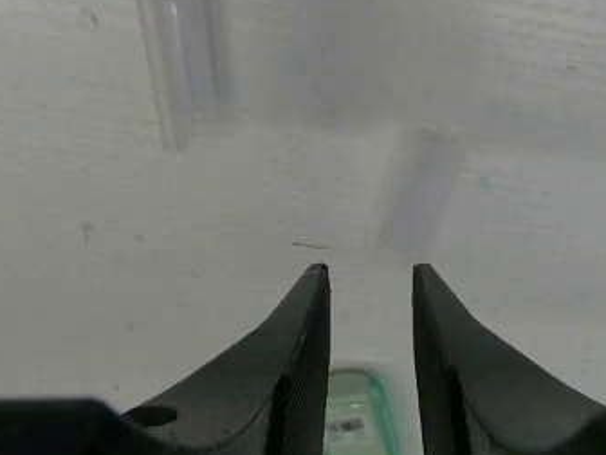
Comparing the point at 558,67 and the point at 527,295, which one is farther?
the point at 527,295

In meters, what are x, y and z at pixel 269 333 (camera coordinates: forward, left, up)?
(0.106, 0.005, -0.015)

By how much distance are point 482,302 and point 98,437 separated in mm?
186

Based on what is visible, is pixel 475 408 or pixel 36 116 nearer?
pixel 475 408

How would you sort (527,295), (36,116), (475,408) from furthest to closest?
(527,295) → (36,116) → (475,408)

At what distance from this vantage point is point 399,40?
16.0 cm

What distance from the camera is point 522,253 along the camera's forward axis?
0.644 ft

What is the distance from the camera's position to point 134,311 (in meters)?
0.227

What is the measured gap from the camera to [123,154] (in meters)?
0.190

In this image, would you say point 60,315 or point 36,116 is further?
point 60,315

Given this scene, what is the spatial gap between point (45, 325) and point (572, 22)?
0.181 metres

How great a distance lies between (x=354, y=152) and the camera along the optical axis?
0.595 feet

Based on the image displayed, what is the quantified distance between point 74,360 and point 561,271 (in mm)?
158

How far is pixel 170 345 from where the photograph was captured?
0.772 ft

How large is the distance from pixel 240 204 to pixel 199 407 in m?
0.120

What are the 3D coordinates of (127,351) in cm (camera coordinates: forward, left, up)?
(23.9, 5.6, -3.9)

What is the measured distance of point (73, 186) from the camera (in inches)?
7.82

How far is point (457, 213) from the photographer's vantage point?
190 mm

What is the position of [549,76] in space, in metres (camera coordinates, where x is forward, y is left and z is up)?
(0.161, -0.058, 0.036)

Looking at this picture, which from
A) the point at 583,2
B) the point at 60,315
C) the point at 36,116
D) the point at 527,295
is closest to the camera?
the point at 583,2

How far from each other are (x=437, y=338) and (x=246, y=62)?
9.5 cm

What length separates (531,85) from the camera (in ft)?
0.537

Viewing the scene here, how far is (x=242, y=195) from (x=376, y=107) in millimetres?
45
